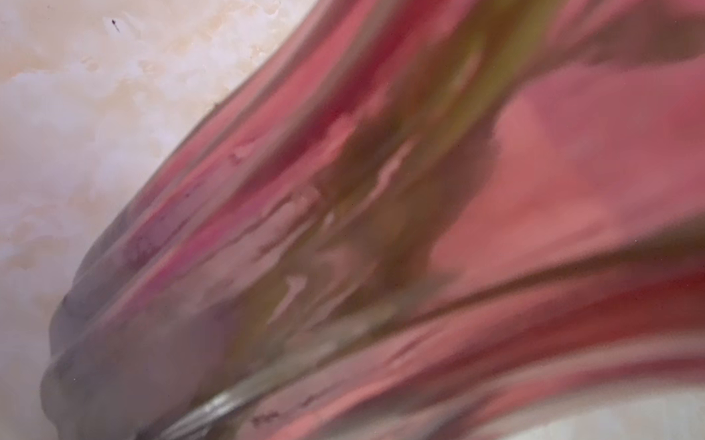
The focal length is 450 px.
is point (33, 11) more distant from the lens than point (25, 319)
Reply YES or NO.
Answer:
YES
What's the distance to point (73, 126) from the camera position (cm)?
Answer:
19.1cm
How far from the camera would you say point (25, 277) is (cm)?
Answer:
15.6cm
